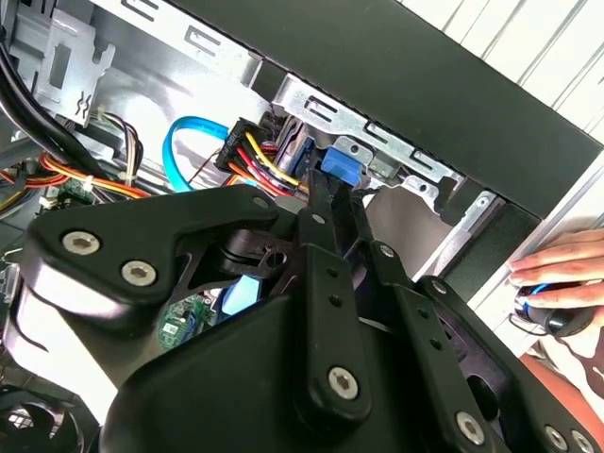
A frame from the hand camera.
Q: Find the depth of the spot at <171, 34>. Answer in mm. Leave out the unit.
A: 125
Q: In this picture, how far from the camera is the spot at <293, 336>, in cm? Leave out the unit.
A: 7.7
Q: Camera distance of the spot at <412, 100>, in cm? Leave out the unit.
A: 13.3
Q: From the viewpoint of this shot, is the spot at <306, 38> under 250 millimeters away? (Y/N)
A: Y
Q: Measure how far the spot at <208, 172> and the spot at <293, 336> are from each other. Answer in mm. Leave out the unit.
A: 269
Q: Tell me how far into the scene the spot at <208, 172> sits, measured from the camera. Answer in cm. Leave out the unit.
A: 32.4
